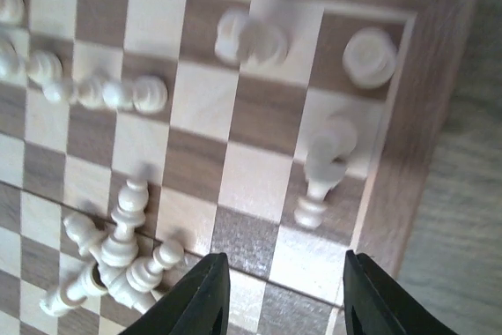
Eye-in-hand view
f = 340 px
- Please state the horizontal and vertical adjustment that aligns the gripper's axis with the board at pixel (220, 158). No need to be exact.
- left 0.03 m and up 0.00 m
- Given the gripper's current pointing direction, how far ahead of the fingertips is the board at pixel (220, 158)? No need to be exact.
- 0.07 m
